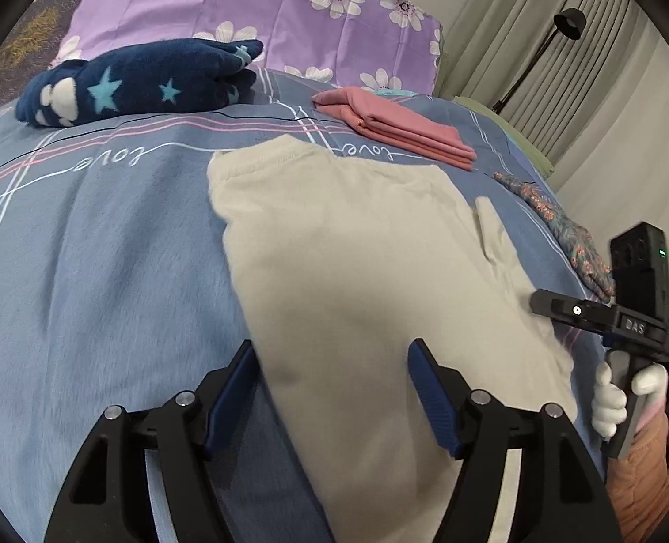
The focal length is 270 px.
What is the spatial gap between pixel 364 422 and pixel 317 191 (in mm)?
129

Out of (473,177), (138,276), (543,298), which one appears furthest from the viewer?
(473,177)

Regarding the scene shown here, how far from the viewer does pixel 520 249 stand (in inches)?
9.98

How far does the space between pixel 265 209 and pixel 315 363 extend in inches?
3.19

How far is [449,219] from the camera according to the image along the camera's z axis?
0.203 m

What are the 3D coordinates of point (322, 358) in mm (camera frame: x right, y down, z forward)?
(-5, 35, 105)

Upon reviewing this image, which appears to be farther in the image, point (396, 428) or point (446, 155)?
point (446, 155)

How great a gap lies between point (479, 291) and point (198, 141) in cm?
23.7

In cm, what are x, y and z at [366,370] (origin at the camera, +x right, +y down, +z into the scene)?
(1.3, 4.1, 10.8)

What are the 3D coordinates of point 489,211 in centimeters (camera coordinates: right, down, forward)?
(14.1, -5.5, 21.6)

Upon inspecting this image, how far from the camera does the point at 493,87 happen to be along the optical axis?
88.8cm

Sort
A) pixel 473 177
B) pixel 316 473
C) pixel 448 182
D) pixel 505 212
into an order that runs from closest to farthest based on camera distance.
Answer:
pixel 316 473, pixel 448 182, pixel 505 212, pixel 473 177

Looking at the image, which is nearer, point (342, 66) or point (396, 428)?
point (396, 428)

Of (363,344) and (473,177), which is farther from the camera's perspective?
(473,177)

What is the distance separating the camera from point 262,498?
7.2 cm

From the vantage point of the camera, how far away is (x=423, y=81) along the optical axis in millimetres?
887

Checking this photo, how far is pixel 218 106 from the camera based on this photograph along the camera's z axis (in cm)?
23.4

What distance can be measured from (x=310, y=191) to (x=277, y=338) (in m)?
0.093

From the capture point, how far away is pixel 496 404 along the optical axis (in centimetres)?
6.7

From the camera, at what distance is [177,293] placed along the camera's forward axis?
0.108m

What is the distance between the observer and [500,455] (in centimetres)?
4.8

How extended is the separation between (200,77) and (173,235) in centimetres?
18.5

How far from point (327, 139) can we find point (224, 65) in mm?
145
